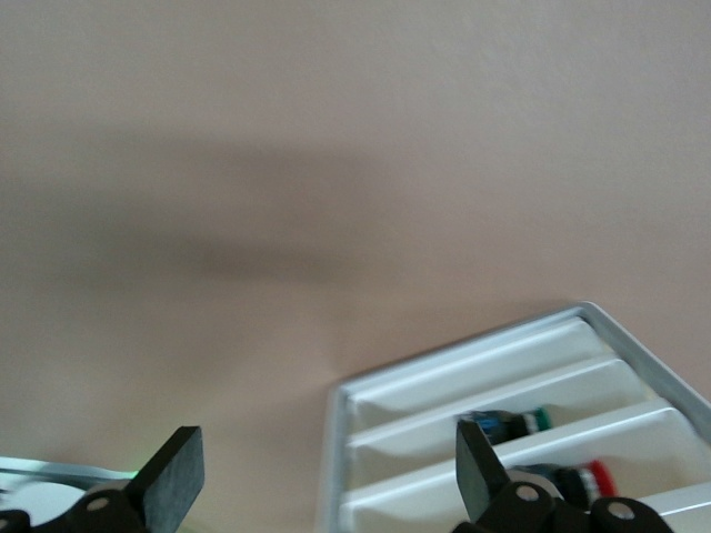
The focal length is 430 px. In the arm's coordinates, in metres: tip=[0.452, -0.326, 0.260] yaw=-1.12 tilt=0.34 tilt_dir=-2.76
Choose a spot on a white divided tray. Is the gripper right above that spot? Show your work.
White divided tray: at (497, 366)
Spot straight below the gripper: (352, 221)
Error right in the picture ≈ 0.142 m
Error up in the picture ≈ -0.143 m
Picture right, in the arm's axes = (cos(yaw), sin(yaw)) = (cos(-1.12), sin(-1.12)) = (0.436, -0.900)
Picture up, in the arm's axes = (-sin(yaw), cos(yaw)) = (0.900, 0.436)
Move = error right × picture right + error up × picture up = 0.142 × (0.436, -0.900) + (-0.143) × (0.900, 0.436) = (-0.067, -0.190) m
Target = tip + move = (0.452, -0.326) + (-0.067, -0.190) = (0.385, -0.516) m
Length of the move = √((-0.067)² + (-0.190)²) = 0.201 m
Lined up (within 0.02 m)? 0.201 ≥ 0.02, so no
